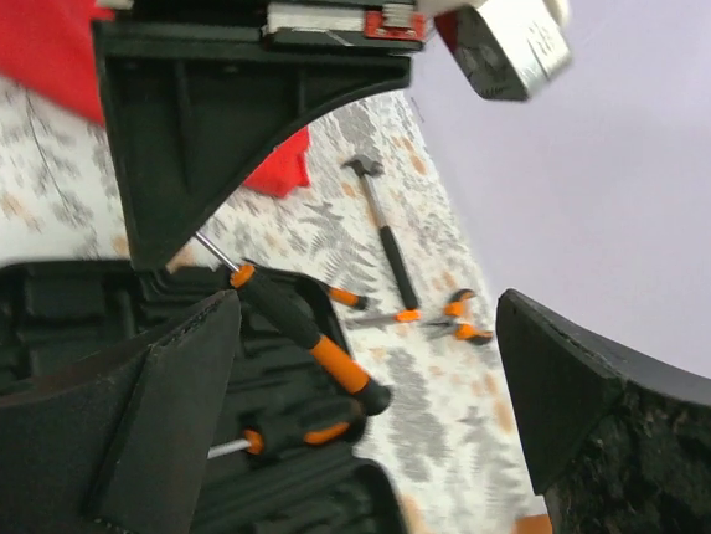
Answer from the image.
the tool case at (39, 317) side relative to gripper (left/right) - left
lateral gap from the jaws to the long screwdriver at (248, 282) - 47 millimeters left
fingertips to the long screwdriver at (248, 282) along approach axis - 29 millimeters
